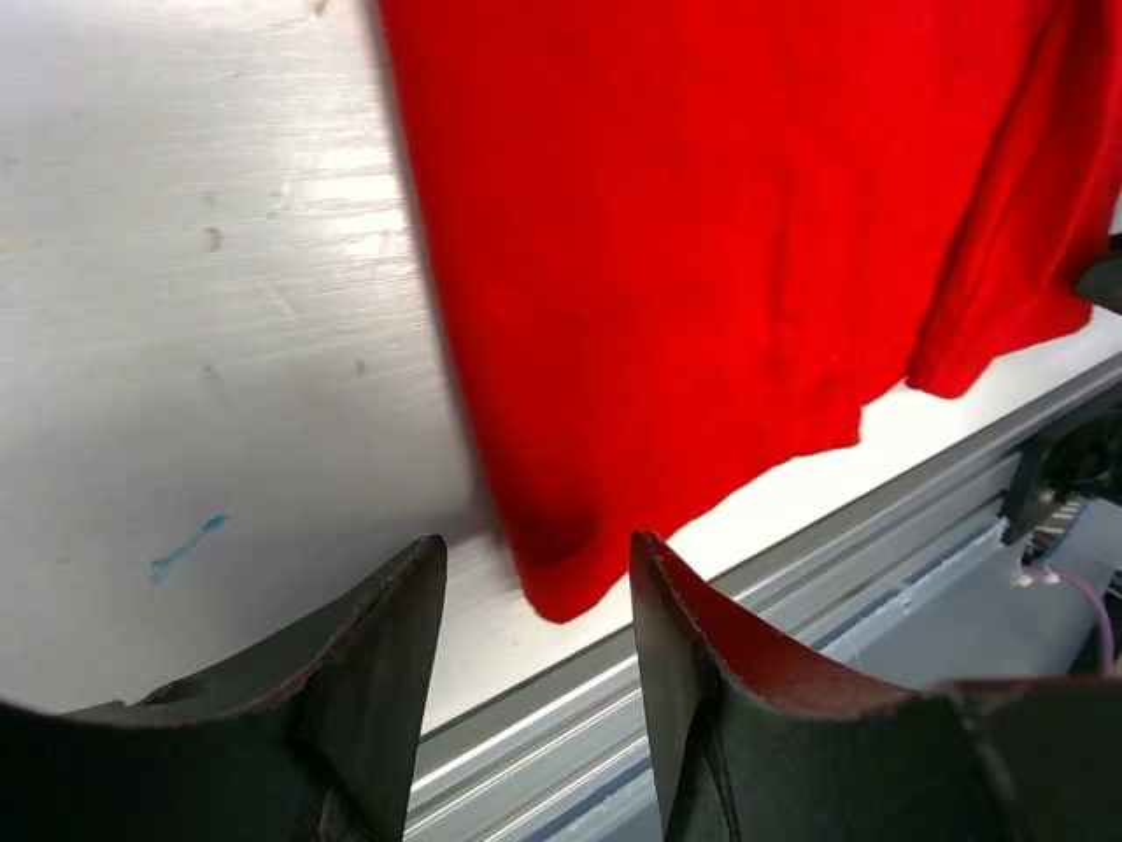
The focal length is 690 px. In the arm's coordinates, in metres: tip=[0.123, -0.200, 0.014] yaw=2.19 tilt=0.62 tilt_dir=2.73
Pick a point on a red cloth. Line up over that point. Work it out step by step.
Red cloth: pixel (723, 218)
Spot straight below the gripper: (518, 521)
Offset right in the image ≈ 0.055 m
Offset up in the image ≈ 0.059 m
Image right, in the arm's axes = (cos(yaw), sin(yaw)) = (cos(2.19), sin(2.19)) = (-0.580, 0.814)
Image up, in the arm's axes = (-sin(yaw), cos(yaw)) = (-0.814, -0.580)
Move = offset right · image right + offset up · image up = 0.055 · (-0.580, 0.814) + 0.059 · (-0.814, -0.580) = (-0.080, 0.011) m
New position = tip + move = (0.123, -0.200) + (-0.080, 0.011) = (0.043, -0.189) m
Length of the move = √((-0.080)² + 0.011²) = 0.081 m
Already lined up (within 0.02 m)? 0.081 ≥ 0.02, so no
